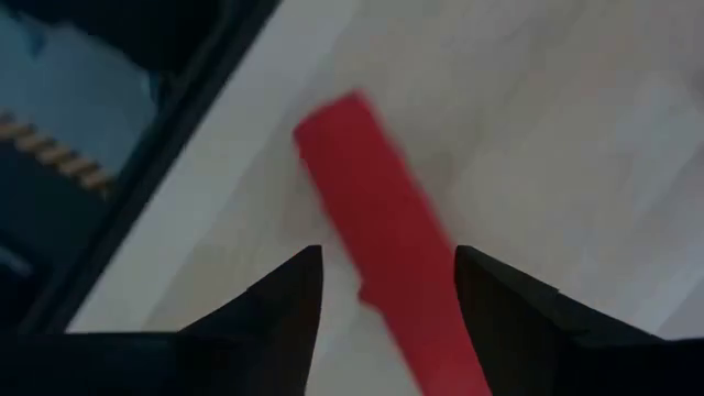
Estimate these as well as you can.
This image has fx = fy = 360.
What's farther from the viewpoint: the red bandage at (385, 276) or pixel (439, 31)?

pixel (439, 31)

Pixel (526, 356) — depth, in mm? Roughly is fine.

roughly 69 millimetres

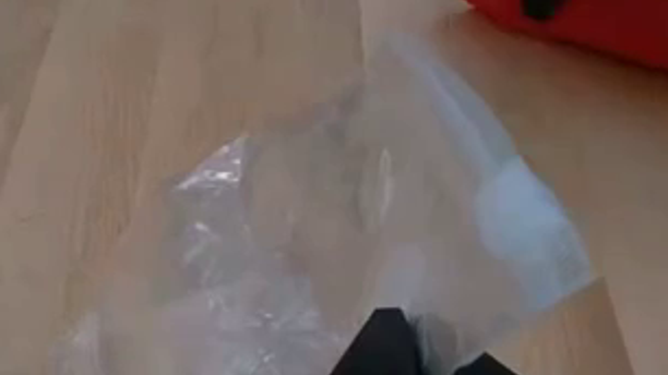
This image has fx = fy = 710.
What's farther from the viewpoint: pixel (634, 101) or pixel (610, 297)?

pixel (634, 101)

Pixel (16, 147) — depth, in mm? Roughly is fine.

roughly 252 millimetres

